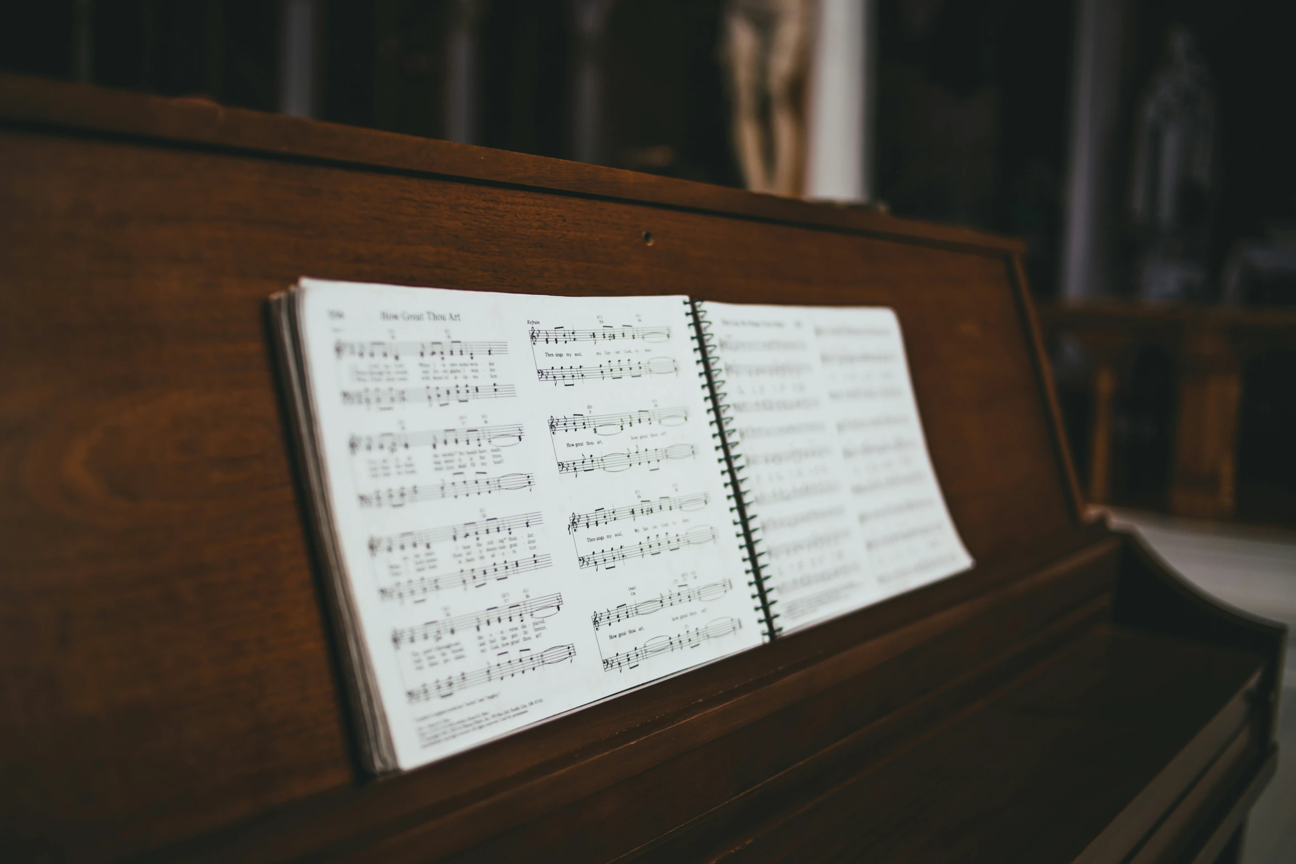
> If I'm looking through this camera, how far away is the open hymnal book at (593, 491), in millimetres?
Estimated at 732 mm.
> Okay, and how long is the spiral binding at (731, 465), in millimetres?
Around 244 mm, longest side.
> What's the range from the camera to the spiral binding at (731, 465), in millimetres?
About 825 mm.
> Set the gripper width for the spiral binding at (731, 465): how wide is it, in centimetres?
About 1.6 cm.
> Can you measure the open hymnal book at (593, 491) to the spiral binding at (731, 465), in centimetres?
That's roughly 13.2 cm.
